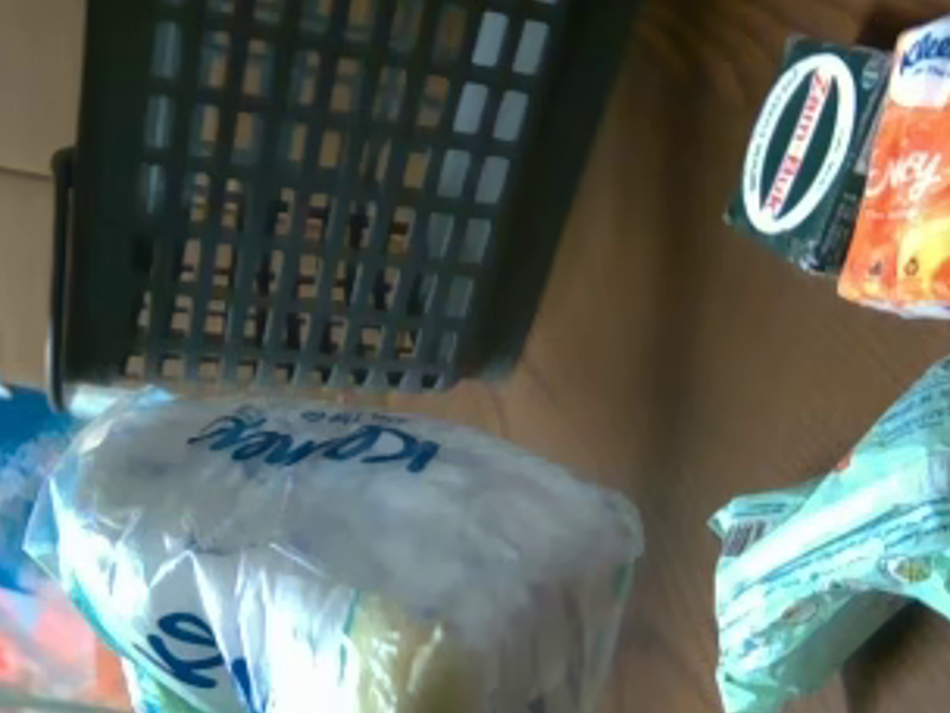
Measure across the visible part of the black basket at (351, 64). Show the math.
Real span: about 27.9 cm
Edge pixels: (60, 156), (582, 156)
Apparent span = 582 - 60 = 522 px
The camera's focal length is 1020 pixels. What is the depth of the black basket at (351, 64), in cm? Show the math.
Distance from the camera = focal length * real span / apparent span = 1020 * 27.9 / 522 = 54.5 cm
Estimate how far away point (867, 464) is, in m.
0.245
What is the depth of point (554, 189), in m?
0.574
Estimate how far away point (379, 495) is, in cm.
8.9
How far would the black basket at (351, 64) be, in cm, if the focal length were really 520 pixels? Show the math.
Distance from the camera = focal length * real span / apparent span = 520 * 27.9 / 522 = 27.8 cm
